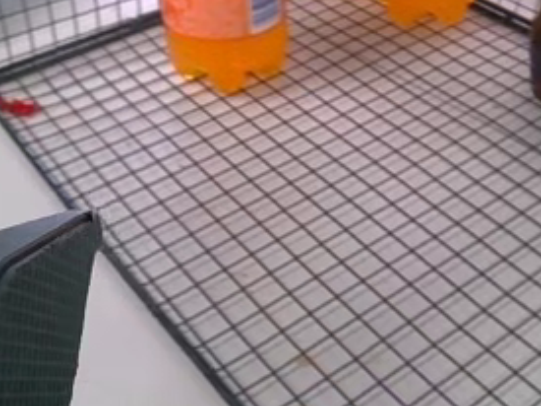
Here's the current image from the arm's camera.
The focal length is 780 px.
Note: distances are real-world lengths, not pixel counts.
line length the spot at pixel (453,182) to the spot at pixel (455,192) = 0.7 cm
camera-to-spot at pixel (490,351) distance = 26.2 cm
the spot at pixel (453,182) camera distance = 32.8 cm
